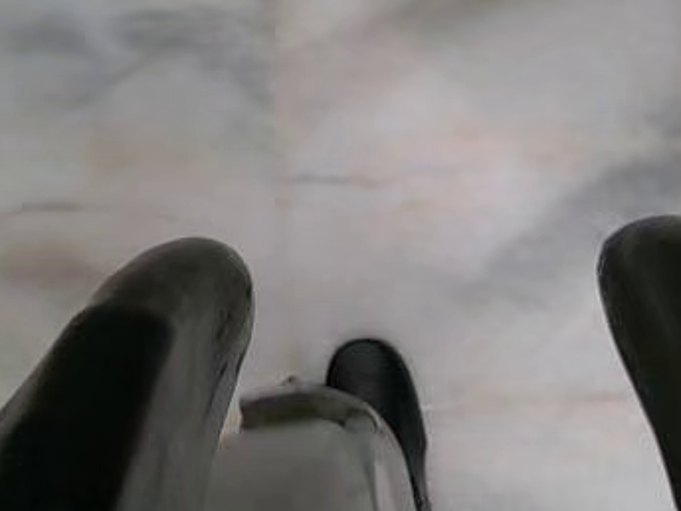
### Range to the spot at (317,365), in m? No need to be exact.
0.64 metres

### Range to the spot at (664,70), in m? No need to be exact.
0.63 metres

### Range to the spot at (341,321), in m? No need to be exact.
0.64 metres

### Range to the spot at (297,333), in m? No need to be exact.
0.65 metres

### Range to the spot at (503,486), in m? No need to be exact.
0.62 metres

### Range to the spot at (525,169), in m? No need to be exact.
0.63 metres

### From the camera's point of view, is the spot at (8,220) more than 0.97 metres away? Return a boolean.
false

